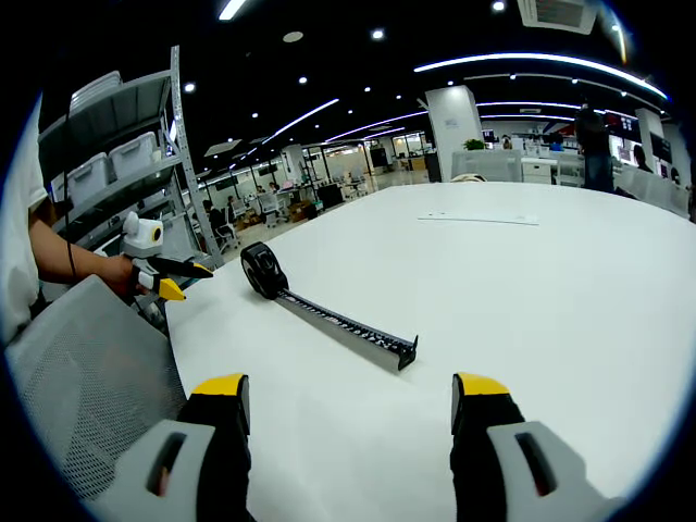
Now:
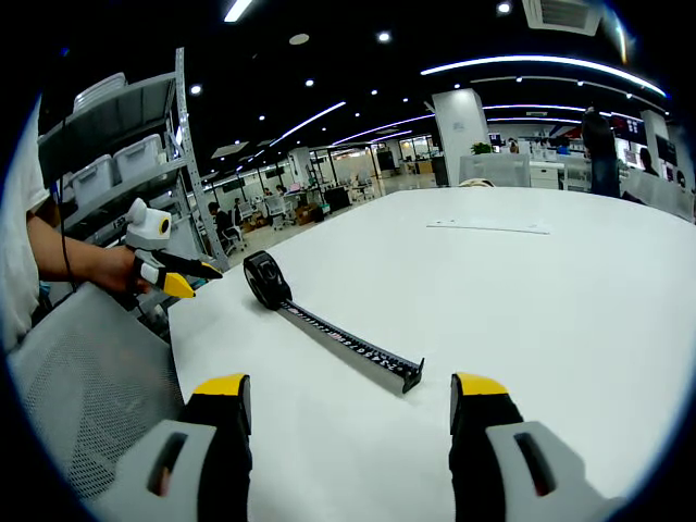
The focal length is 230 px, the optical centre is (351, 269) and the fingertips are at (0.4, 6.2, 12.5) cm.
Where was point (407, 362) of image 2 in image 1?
[401, 341]
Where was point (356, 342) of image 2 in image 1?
[352, 324]
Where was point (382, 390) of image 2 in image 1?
[378, 370]
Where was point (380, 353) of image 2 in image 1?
[375, 334]
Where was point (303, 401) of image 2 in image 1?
[303, 399]
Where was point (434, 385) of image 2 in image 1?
[428, 363]
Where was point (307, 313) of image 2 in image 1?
[303, 300]
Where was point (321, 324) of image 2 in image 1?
[318, 310]
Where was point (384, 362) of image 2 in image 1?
[379, 342]
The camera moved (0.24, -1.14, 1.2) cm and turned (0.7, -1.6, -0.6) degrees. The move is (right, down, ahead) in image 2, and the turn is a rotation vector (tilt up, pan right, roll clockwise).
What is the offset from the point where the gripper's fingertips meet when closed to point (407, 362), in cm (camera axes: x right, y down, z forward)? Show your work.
Same point in image 1: (401, 341)
Lens distortion: too large to triangulate
Depth by eye ≈ 17.6 cm
Right of the camera ≈ 4.6 cm
Down from the camera ≈ 7.8 cm
Offset = (right, down, depth) - fingertips = (4.6, 7.8, 17.6) - (0.4, 6.2, 12.5) = (4.2, 1.6, 5.1) cm
If I closed now, would that point be between the fingertips? no
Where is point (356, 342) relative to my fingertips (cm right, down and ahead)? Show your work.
Same point in image 1: (352, 324)
Lens distortion: too large to triangulate
Depth by eye ≈ 21.9 cm
Right of the camera ≈ 0.5 cm
Down from the camera ≈ 7.2 cm
Offset = (right, down, depth) - fingertips = (0.5, 7.2, 21.9) - (0.4, 6.2, 12.5) = (0.1, 1.0, 9.4) cm
If I closed now, would that point be between the fingertips? no
